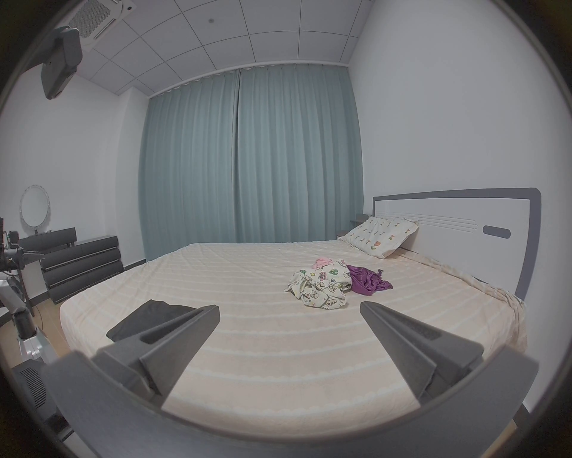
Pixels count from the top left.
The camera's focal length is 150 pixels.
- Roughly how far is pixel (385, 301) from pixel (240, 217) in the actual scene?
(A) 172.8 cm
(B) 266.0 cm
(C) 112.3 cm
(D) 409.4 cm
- (A)
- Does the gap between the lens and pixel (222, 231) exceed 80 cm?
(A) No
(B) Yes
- (B)
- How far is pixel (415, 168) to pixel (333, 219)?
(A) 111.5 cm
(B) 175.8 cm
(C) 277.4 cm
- (A)
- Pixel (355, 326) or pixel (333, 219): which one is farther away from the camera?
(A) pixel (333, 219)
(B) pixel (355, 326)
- (A)
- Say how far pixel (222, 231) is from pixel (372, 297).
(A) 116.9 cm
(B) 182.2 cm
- (B)
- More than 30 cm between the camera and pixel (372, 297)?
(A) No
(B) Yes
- (B)
